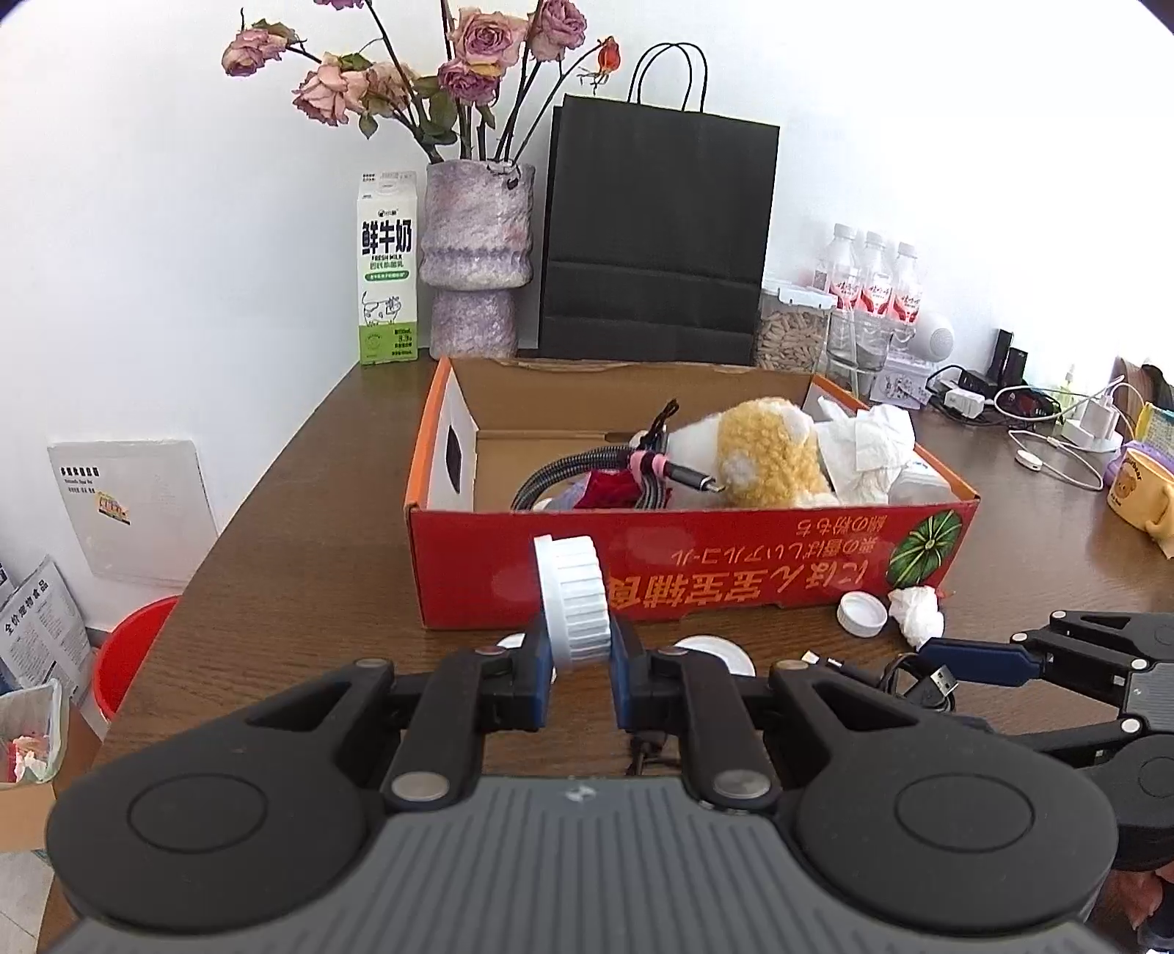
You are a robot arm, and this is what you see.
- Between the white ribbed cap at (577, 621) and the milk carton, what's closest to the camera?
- The white ribbed cap.
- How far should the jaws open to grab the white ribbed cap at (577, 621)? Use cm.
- Approximately 1.6cm.
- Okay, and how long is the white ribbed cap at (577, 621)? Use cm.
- Approximately 3.3cm.
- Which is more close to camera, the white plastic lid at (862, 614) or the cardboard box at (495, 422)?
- The white plastic lid.
